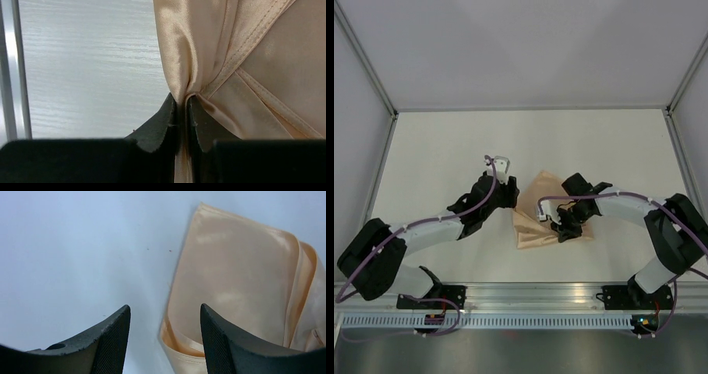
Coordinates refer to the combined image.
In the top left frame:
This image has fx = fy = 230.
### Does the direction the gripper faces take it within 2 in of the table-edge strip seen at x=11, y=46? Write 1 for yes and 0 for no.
0

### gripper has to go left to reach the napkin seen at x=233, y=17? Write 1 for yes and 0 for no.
0

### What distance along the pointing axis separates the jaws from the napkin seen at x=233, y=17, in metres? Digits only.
0.030

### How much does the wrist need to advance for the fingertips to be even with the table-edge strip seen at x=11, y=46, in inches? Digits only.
1.9

